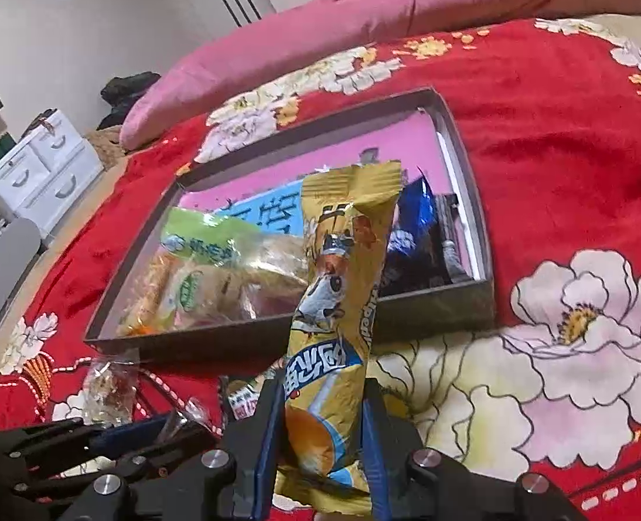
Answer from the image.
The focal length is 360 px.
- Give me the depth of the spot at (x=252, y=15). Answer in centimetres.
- Maybe 273.4cm.
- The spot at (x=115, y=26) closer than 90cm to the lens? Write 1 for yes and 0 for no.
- 0
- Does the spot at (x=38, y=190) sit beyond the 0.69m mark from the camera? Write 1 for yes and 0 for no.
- 1
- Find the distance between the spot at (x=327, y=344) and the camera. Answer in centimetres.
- Looks like 9.9cm.
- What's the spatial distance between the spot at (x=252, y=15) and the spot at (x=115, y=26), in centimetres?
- Around 127.0cm, point to point.
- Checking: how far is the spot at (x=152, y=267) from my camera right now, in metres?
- Estimated at 0.281m.
